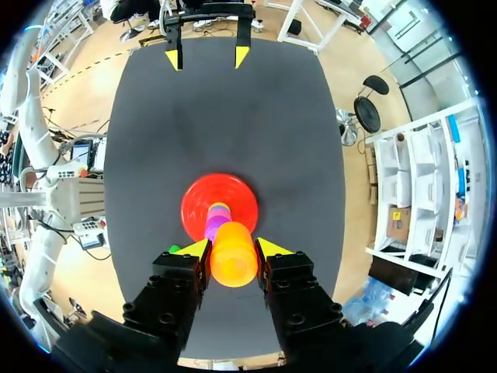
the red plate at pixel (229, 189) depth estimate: 347 mm.
